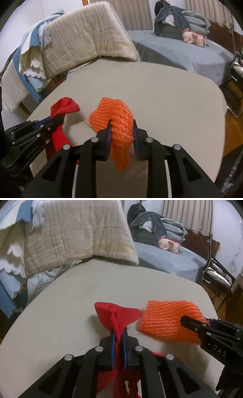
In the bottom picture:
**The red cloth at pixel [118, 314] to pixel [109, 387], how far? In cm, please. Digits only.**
11.1

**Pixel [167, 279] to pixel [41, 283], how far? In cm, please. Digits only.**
149.7

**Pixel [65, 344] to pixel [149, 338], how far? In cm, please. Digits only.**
14.9

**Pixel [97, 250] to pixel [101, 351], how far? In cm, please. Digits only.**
37.8

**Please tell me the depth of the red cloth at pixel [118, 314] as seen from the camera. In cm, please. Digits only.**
13.5

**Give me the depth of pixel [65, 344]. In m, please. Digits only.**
0.139

